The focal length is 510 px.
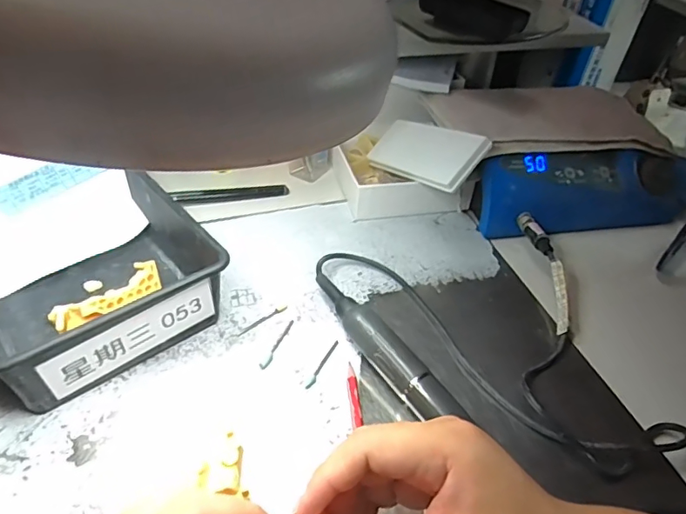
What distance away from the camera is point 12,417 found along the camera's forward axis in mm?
337

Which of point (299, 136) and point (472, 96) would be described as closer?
point (299, 136)

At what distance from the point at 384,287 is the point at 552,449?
0.180m

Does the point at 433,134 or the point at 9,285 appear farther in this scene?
the point at 433,134

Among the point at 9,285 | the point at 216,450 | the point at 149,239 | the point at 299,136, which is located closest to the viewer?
the point at 299,136

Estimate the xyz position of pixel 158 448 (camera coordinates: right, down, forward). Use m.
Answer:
(-0.114, 0.119, 0.321)

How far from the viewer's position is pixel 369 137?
22.72 inches

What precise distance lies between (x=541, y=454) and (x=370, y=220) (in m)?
0.260

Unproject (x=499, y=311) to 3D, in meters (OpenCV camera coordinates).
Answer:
(0.134, 0.047, 0.429)

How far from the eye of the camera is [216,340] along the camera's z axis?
389 mm

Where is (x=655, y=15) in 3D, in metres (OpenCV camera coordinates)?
(0.486, -0.376, 0.767)

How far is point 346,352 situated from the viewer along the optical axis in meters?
0.382

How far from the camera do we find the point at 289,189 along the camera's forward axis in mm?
546

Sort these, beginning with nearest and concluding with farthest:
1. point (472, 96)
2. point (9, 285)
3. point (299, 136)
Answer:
point (299, 136)
point (9, 285)
point (472, 96)

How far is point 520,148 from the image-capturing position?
0.480 m

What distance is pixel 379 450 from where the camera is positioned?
0.217 m

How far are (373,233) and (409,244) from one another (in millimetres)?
37

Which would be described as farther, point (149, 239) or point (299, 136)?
point (149, 239)

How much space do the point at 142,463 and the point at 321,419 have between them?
0.368ft

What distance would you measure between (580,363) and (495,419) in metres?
0.095

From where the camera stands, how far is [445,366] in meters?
0.383

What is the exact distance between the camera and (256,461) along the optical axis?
0.318 m

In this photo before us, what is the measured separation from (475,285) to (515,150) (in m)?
0.139
